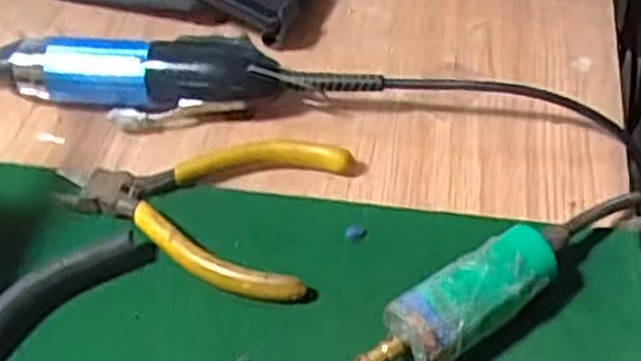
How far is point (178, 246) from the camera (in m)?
0.354
